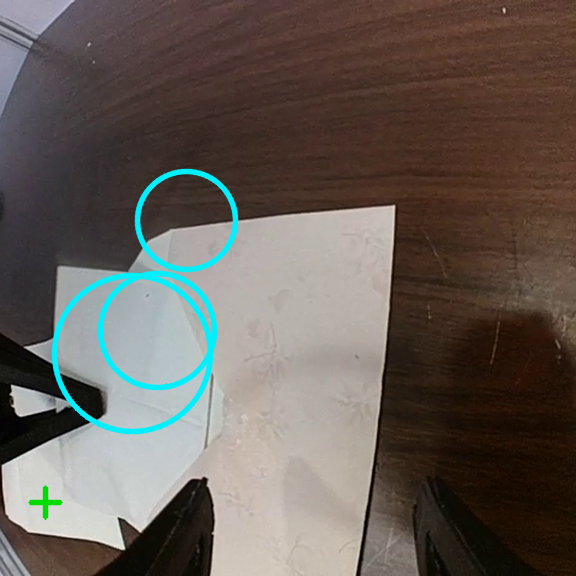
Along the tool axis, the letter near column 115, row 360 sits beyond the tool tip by 9.2 cm.
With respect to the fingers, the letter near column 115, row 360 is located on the left.
